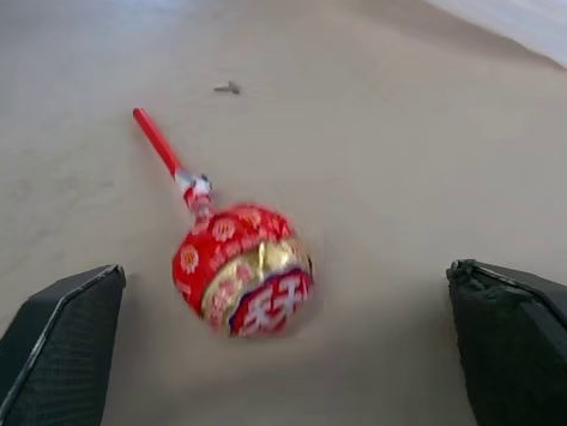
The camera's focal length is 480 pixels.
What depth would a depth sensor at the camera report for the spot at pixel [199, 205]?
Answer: 115mm.
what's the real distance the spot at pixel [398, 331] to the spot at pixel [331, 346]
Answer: 15mm.
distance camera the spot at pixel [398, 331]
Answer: 102mm.
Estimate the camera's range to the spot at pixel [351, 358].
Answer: 97mm.
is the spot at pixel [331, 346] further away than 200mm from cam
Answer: Nope.
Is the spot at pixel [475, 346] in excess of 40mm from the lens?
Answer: Yep.
